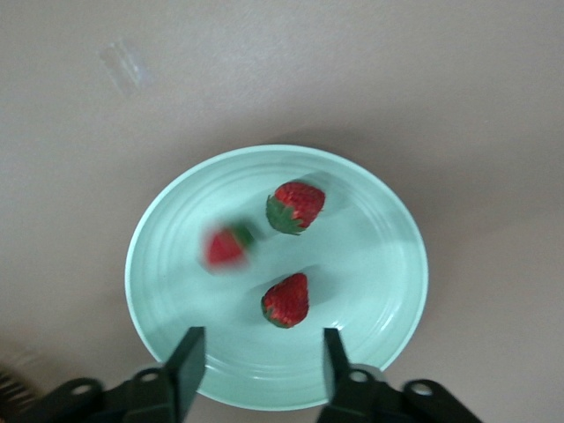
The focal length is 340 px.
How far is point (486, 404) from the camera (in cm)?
29.7
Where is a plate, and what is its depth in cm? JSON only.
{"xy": [361, 256], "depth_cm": 23.8}
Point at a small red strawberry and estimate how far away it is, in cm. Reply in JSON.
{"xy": [227, 244], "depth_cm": 22.5}
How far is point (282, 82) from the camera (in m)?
0.208
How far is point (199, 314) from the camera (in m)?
0.247
